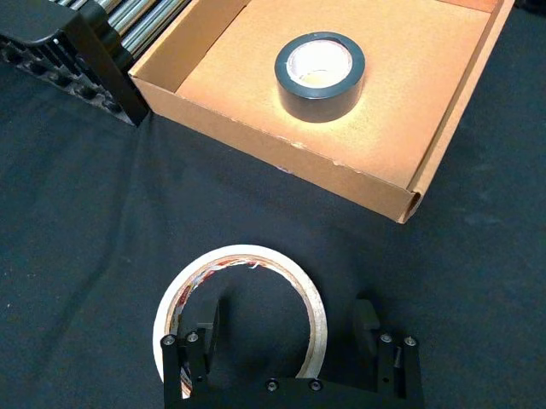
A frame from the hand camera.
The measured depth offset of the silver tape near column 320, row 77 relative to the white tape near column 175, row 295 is 5.2 cm.
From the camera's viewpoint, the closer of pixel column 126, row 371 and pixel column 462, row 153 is pixel column 126, row 371.
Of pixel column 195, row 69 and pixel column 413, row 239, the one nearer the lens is pixel column 413, row 239.
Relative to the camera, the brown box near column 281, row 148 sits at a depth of 19.9 cm.
